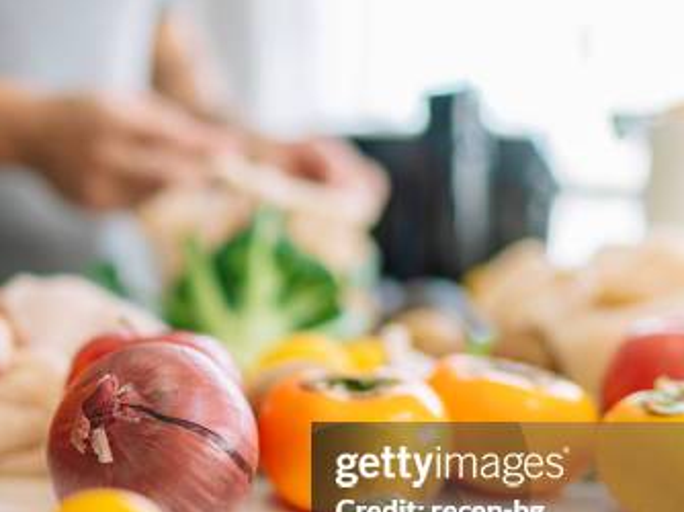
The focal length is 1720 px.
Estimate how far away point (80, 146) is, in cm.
105.8
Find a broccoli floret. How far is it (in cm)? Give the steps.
Pixel: (252, 289)
Edges: (166, 300), (340, 283)
Size in the image = √((340 − 166)² + (300 − 283)²) = 175 px
Real size ≈ 10.2 cm
Distance from the camera = focal length × real size ÷ size in the image = 1720 × 10.2 ÷ 175 = 100.3 cm
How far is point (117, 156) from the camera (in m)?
1.061
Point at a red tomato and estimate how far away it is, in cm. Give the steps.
Pixel: (166, 338)
Edges: (78, 351), (228, 351)
Size in the image = 228 − 78 = 150 px
Real size ≈ 6.4 cm
Distance from the camera = focal length × real size ÷ size in the image = 1720 × 6.4 ÷ 150 = 73.4 cm
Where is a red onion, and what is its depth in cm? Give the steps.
Pixel: (158, 435)
Edges: (64, 398), (252, 472)
Size in the image = √((252 − 64)² + (472 − 398)²) = 202 px
Real size ≈ 7.6 cm
Distance from the camera = focal length × real size ÷ size in the image = 1720 × 7.6 ÷ 202 = 64.7 cm
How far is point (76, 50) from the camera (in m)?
1.236
